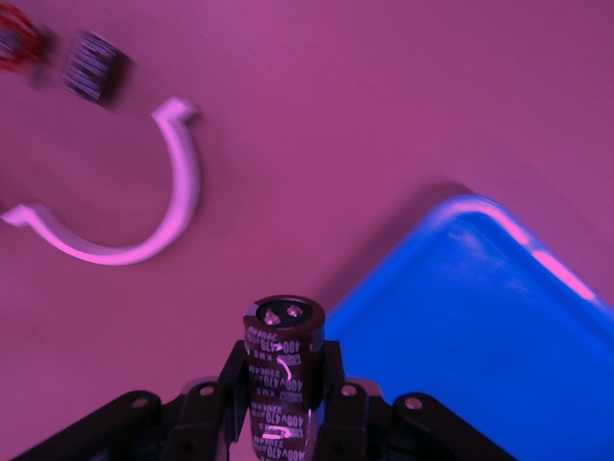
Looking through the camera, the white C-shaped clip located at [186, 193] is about 30.9 centimetres away.
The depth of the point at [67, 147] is 33.1 centimetres.
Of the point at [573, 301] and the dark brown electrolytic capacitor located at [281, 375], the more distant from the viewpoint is the point at [573, 301].
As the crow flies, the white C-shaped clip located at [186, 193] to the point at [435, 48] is 22.8 centimetres.
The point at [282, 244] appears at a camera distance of 33.6 centimetres.
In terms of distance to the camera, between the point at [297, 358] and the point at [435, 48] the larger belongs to the point at [435, 48].
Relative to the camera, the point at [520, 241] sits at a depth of 28.7 centimetres.
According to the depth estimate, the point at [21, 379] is 40.1 centimetres from the camera.
